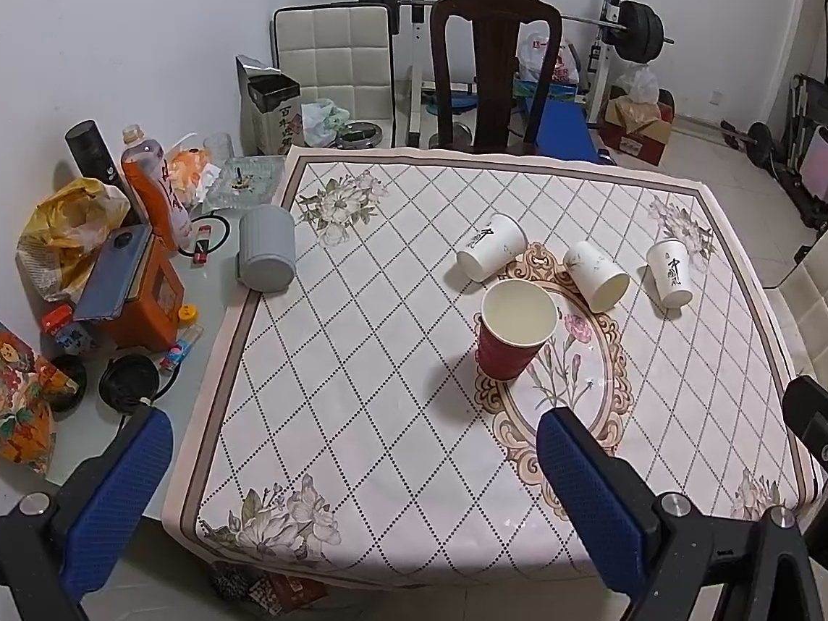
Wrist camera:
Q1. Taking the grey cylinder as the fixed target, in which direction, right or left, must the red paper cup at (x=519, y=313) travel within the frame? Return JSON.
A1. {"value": "left"}

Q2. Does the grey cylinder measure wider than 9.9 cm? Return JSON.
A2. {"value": false}

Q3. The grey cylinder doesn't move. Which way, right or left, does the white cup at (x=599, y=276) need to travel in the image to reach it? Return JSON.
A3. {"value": "left"}

